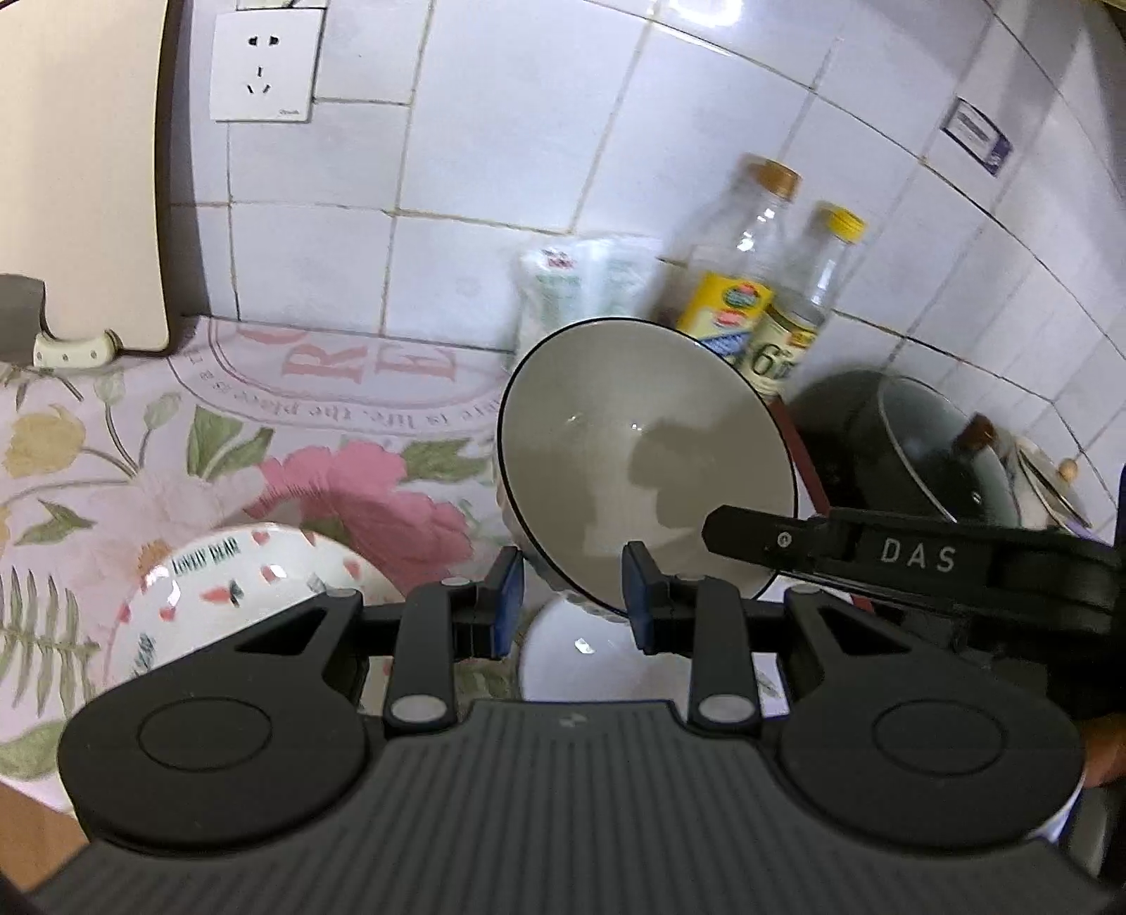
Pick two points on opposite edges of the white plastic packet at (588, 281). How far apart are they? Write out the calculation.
True size ≈ 12.6 cm
Opposite edges: (522, 304), (657, 258)
Apparent size = √((657 − 522)² + (304 − 258)²) = 143 px
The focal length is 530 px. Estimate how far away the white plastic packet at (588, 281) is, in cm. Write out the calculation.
Depth = focal length × true size ÷ apparent size = 530 × 12.6 ÷ 143 = 46.7 cm
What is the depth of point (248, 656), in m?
0.064
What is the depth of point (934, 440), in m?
0.489
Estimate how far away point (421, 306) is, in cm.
46.8
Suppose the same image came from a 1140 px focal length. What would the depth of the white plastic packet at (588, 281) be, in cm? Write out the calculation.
Depth = focal length × true size ÷ apparent size = 1140 × 12.6 ÷ 143 = 100.4 cm
